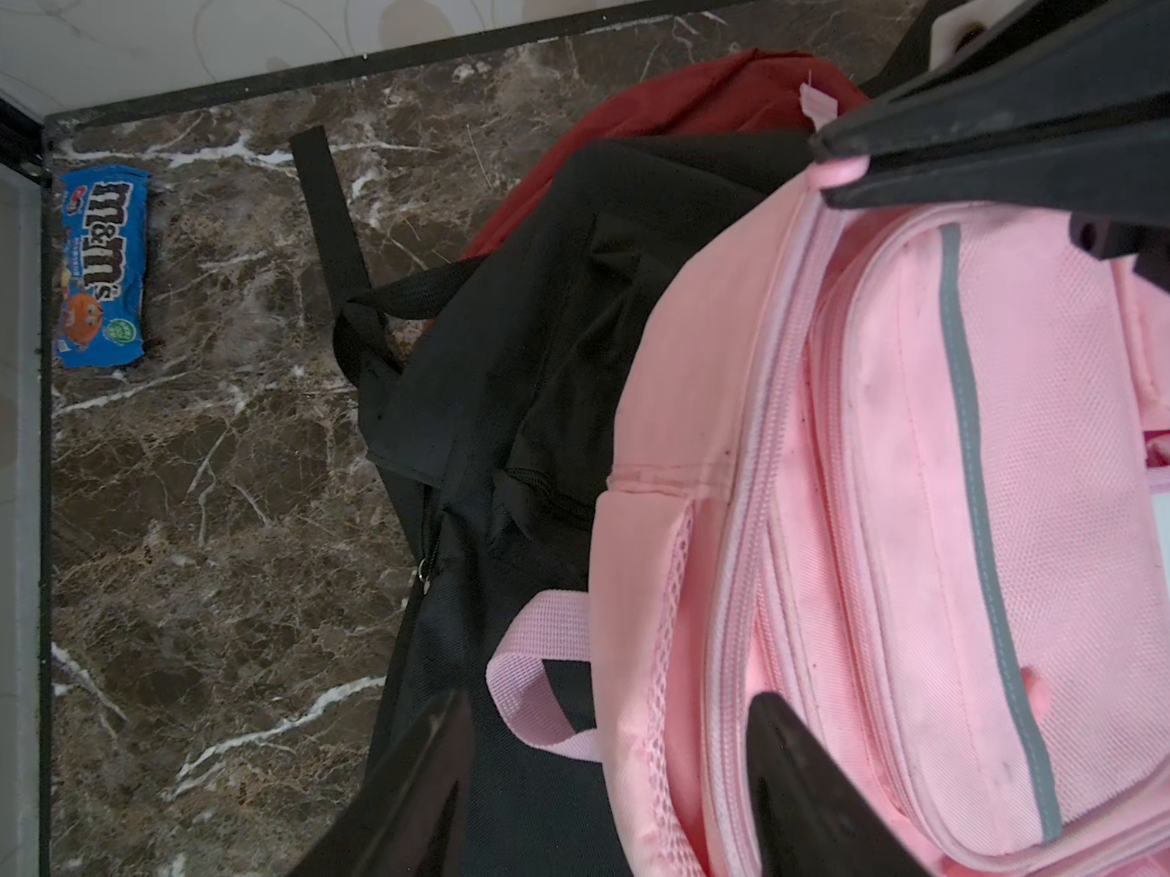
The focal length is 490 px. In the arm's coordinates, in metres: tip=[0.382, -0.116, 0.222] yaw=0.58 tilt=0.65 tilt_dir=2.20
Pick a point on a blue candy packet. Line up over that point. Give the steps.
Blue candy packet: pixel (103, 264)
Going straight down, the gripper lands at: (618, 589)
Error right in the image ≈ -0.343 m
Error up in the image ≈ 0.199 m
Image right, in the arm's axes = (cos(yaw), sin(yaw)) = (cos(0.58), sin(0.58)) = (0.836, 0.548)
Image up, in the arm's axes = (-sin(yaw), cos(yaw)) = (-0.548, 0.836)
Move = error right · image right + error up · image up = -0.343 · (0.836, 0.548) + 0.199 · (-0.548, 0.836) = (-0.396, -0.022) m
Target = tip + move = (0.382, -0.116) + (-0.396, -0.022) = (-0.014, -0.138) m
Distance to move = √((-0.396)² + (-0.022)²) = 0.397 m
Lined up already (within 0.02 m)? 0.397 ≥ 0.02, so no
